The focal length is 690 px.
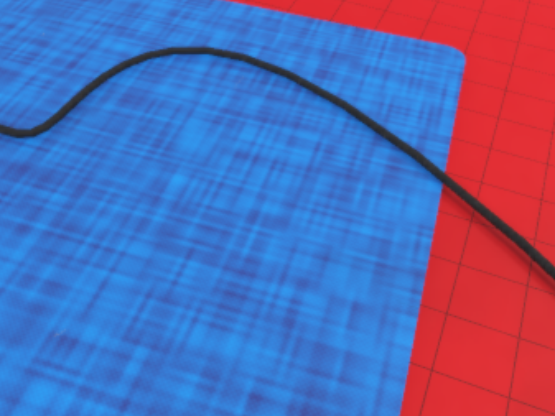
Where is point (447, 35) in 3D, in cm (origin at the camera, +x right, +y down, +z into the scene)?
(9.8, -10.1, 40.1)

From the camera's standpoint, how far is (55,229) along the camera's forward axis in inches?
10.64

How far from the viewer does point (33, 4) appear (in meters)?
0.394

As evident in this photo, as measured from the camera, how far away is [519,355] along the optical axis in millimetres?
245

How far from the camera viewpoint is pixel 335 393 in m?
0.227

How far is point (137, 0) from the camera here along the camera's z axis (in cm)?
40.4

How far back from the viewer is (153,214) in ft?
0.918

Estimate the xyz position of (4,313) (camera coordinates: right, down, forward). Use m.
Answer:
(-0.097, 0.037, 0.240)

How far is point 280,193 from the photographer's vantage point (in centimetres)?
29.4

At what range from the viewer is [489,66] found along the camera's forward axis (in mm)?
380

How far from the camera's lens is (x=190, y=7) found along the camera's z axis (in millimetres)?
402

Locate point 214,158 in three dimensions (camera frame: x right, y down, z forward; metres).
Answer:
(-0.028, -0.022, 0.307)
